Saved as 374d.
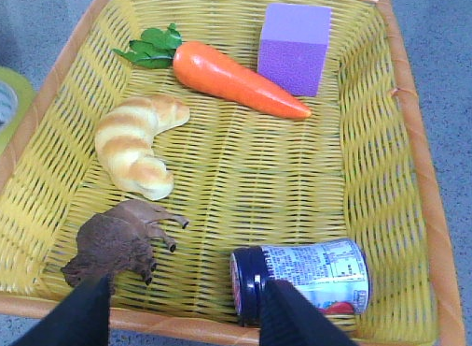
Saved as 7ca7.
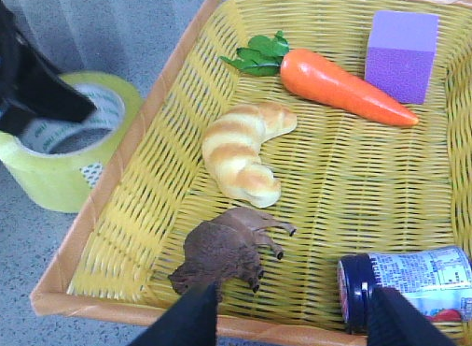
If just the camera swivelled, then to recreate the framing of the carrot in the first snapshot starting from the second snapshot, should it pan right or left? right
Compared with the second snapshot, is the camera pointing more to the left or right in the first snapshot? right
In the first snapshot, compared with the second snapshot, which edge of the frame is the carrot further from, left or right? right
